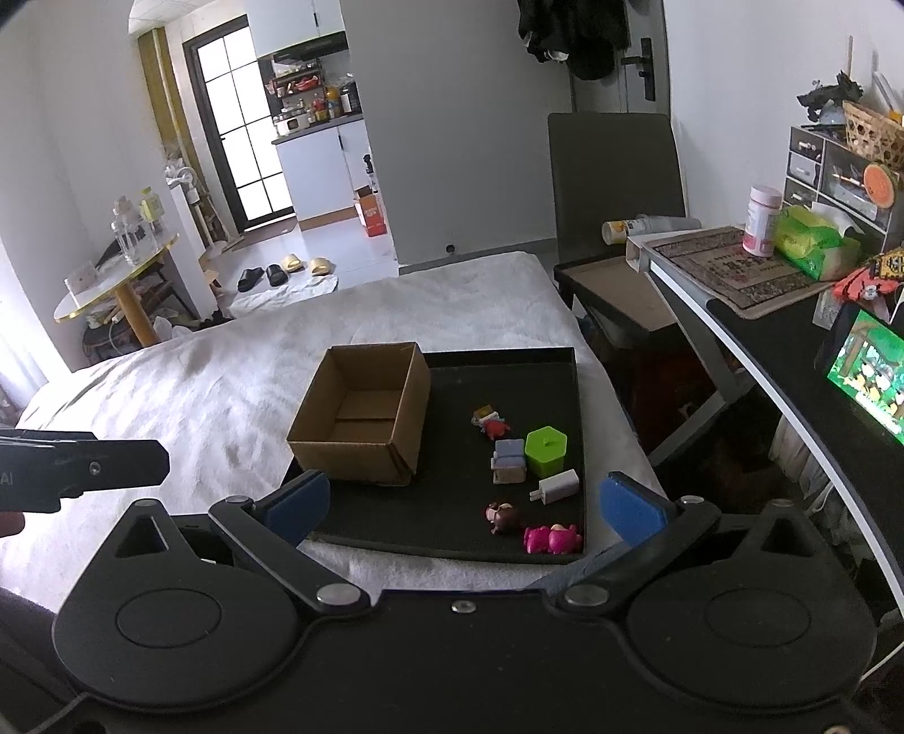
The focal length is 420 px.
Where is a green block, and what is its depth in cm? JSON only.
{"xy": [547, 444], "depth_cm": 44.2}
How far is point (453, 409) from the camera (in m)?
0.55
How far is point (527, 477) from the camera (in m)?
0.45
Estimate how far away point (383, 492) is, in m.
0.47
